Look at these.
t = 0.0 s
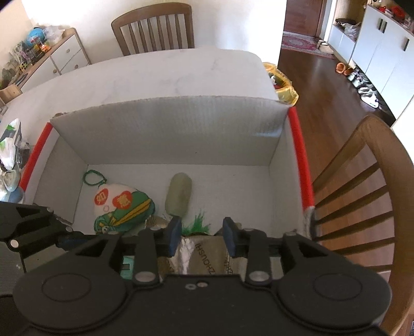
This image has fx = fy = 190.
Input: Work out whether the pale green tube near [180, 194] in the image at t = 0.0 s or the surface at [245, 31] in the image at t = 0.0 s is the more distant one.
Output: The surface at [245, 31] in the image at t = 0.0 s.
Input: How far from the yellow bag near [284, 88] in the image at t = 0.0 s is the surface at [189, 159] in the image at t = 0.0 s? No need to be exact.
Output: 100 cm.
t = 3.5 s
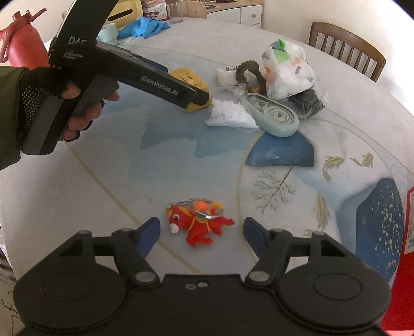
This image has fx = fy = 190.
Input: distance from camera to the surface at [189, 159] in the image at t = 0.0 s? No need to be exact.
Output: 24 cm.
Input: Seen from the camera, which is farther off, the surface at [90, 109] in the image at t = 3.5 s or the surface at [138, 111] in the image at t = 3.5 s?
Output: The surface at [138, 111] in the image at t = 3.5 s.
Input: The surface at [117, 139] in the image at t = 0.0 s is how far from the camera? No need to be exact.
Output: 21 cm.
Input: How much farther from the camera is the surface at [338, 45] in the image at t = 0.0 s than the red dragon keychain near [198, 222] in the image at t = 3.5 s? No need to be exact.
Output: 139 cm.
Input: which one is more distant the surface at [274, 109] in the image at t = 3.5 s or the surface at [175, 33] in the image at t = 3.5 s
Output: The surface at [175, 33] in the image at t = 3.5 s.
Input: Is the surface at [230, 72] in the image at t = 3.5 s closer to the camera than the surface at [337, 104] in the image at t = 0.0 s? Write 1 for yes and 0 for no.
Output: 1
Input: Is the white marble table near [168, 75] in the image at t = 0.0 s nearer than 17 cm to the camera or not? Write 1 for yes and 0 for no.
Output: 0
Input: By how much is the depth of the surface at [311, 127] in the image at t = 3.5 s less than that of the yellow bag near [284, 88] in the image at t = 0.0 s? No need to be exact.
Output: 74 cm.
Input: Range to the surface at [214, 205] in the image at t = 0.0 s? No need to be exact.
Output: 23 cm.
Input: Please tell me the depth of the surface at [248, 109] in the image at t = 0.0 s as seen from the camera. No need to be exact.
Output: 16 cm.
